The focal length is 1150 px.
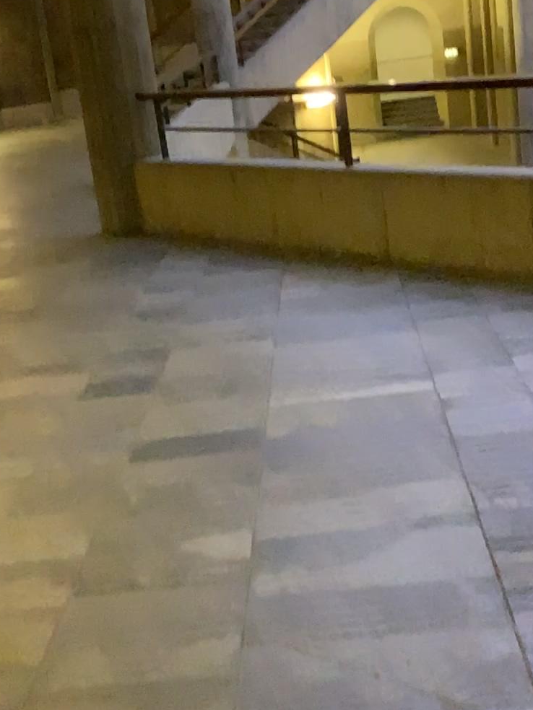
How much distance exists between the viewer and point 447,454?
137 inches

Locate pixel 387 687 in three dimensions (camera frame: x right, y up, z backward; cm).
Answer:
(25, -67, -236)

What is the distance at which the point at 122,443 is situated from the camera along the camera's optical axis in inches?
154

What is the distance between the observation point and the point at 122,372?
468 centimetres

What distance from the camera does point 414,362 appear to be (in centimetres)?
431

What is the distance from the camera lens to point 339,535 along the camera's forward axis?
3.05m

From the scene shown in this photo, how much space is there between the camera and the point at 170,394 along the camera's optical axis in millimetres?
4344

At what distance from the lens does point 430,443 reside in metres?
3.57

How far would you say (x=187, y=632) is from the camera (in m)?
2.67

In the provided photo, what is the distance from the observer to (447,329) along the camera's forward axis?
4640 millimetres
